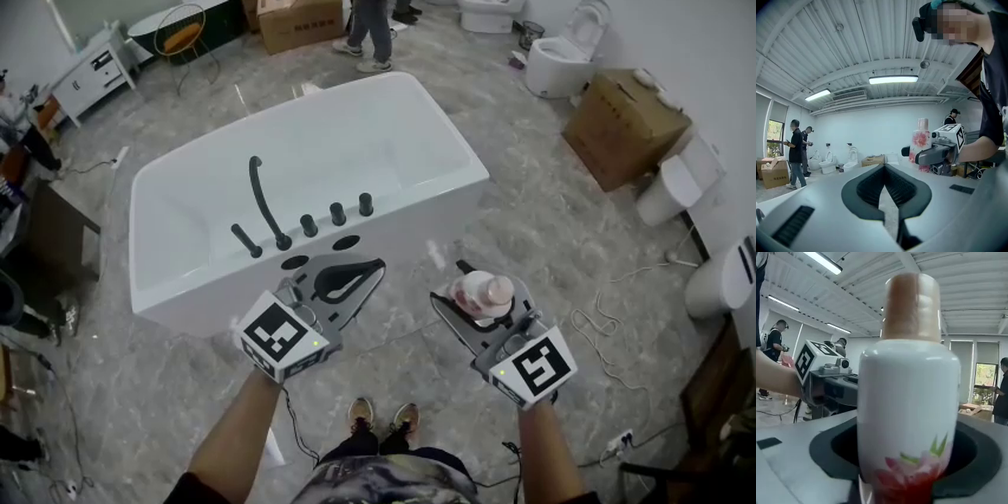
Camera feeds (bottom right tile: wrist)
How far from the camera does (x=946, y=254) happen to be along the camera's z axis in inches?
39.92

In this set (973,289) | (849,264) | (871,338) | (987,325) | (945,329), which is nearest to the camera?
(973,289)

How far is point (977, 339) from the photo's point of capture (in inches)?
122.51

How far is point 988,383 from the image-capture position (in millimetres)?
2975

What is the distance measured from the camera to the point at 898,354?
0.058 metres

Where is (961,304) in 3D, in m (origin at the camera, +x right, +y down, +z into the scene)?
(1.912, -1.743, 2.106)

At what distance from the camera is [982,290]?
1414 mm

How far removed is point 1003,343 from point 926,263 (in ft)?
11.756

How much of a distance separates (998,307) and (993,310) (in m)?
0.147

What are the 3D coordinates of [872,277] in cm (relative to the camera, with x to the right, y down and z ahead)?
(-28.2, -213.7, 200.9)

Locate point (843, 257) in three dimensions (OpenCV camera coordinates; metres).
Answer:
(-0.862, -2.217, 1.548)

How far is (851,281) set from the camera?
7.543ft

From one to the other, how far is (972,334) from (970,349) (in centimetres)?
52.7

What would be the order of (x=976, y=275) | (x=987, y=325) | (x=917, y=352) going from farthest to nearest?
(x=987, y=325)
(x=976, y=275)
(x=917, y=352)

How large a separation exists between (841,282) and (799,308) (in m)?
2.944

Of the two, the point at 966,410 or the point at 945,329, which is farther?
the point at 945,329

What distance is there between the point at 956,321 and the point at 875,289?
265.9cm

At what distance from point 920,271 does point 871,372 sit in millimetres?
2506

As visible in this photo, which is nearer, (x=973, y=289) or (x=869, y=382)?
(x=869, y=382)

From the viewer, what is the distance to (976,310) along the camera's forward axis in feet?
6.855

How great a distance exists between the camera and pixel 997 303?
1.547m

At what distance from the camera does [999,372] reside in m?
2.677

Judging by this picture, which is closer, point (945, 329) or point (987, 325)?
point (987, 325)
